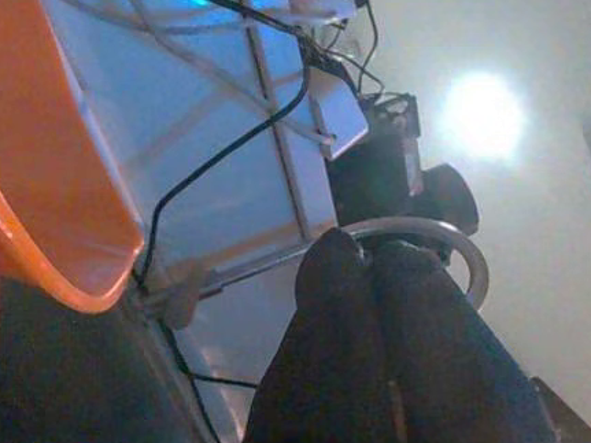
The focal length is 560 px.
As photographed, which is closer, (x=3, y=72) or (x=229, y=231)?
(x=3, y=72)

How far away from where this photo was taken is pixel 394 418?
0.194 feet

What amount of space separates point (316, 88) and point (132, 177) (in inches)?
7.66

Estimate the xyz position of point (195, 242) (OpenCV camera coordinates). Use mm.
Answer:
(-105, 22, 587)

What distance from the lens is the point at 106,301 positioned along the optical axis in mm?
164

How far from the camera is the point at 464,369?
0.06 m

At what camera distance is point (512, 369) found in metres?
0.06

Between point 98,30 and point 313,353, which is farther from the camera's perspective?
point 98,30

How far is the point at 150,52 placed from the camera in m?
0.48

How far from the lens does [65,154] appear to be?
0.23m

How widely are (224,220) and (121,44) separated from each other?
0.652ft

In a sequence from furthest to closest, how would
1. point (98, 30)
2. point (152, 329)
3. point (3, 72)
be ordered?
point (152, 329) > point (98, 30) > point (3, 72)

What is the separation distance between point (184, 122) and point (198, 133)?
0.02 meters

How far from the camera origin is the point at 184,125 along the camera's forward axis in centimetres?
51.9

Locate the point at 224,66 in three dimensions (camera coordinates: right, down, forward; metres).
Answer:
(-0.064, -0.139, 0.498)

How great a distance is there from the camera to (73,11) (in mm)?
449

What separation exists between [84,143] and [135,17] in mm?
264

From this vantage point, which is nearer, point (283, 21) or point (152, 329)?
point (283, 21)

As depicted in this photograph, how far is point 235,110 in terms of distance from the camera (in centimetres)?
52.4

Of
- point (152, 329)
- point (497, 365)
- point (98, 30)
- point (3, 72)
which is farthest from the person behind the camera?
point (152, 329)

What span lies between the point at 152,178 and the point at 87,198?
0.32 meters

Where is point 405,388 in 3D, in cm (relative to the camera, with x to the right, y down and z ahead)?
(1.2, 1.9, 6.2)

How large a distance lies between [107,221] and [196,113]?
31.0 cm
